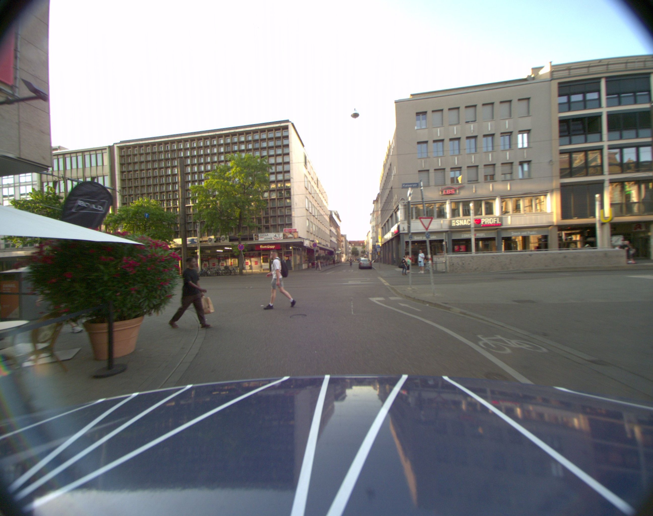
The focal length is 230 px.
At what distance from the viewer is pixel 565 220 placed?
2294 cm

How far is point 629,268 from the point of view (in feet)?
49.5

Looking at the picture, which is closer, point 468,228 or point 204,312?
point 204,312

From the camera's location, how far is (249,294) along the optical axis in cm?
1147

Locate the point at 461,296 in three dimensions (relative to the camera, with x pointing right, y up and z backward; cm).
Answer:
(471, -128, -808)

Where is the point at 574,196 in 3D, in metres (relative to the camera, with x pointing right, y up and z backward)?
(24.77, 6.42, -23.08)

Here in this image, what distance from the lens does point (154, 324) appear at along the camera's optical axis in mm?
3790

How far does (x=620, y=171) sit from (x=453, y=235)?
16.4 m

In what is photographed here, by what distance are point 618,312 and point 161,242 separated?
3104 cm

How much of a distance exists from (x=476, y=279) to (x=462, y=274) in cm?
340

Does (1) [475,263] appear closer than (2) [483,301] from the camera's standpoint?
No

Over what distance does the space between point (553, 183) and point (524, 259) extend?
12.8 m

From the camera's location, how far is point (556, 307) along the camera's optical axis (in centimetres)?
630

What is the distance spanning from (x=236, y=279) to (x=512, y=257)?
22.5 meters

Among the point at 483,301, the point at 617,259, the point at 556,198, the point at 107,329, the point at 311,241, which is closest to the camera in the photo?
the point at 107,329

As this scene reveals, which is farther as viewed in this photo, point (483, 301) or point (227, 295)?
point (227, 295)

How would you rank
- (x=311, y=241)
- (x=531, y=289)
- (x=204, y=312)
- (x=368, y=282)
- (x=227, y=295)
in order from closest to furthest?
1. (x=204, y=312)
2. (x=531, y=289)
3. (x=227, y=295)
4. (x=368, y=282)
5. (x=311, y=241)

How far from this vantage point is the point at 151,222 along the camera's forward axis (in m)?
23.6

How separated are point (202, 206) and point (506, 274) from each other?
26.3 metres

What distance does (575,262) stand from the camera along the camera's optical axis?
16.7 meters

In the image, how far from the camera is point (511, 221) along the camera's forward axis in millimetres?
23876

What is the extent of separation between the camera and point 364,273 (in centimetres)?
2319

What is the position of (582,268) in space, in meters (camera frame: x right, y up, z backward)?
(17.42, -0.52, -15.71)
